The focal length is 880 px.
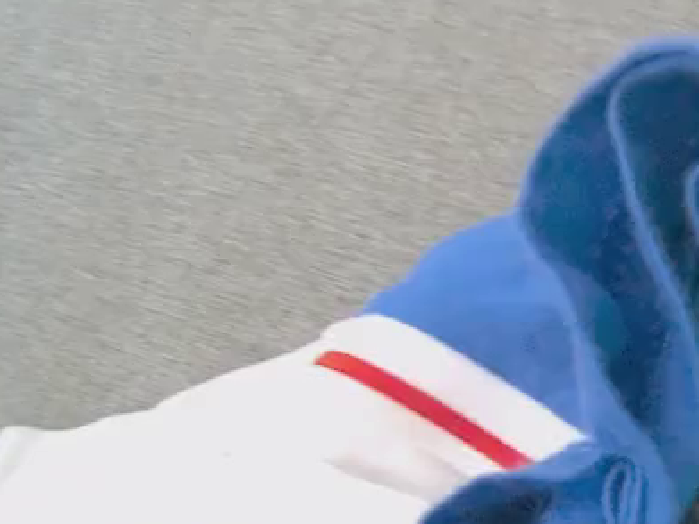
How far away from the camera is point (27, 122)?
332mm

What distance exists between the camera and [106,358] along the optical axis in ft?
0.913

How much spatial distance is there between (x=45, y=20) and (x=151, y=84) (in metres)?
0.062

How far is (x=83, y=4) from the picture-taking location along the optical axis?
0.345 metres

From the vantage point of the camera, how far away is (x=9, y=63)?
1.147 feet

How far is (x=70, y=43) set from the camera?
338mm

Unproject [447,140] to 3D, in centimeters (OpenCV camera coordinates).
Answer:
(2.6, -3.2, 24.4)

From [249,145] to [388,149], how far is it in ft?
0.148

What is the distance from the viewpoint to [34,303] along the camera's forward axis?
0.301 meters

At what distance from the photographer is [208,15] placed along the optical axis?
0.312m

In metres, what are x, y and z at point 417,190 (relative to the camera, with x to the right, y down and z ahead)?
(0.018, -0.019, 0.242)

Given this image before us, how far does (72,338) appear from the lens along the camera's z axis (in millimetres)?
288

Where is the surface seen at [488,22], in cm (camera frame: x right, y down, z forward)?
(3.8, -6.6, 25.5)

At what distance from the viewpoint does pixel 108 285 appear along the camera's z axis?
0.942 ft

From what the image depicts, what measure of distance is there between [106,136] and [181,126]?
0.028 metres
